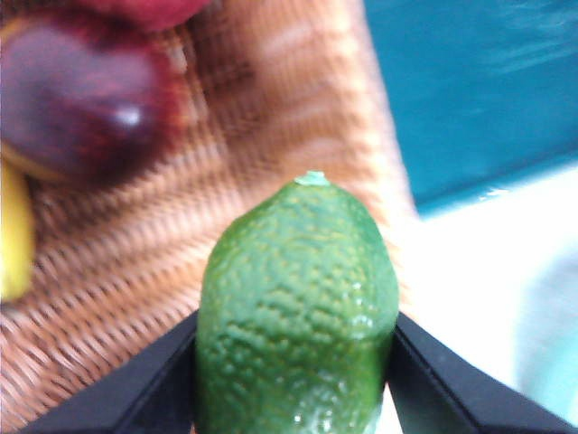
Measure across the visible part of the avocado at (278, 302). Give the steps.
Physical span ~ 4.7 cm
Edges: (200, 302), (398, 302)
Span in the image = 398 - 200 = 198 px
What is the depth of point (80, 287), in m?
0.192
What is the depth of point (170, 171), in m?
0.196
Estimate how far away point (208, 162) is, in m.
0.200
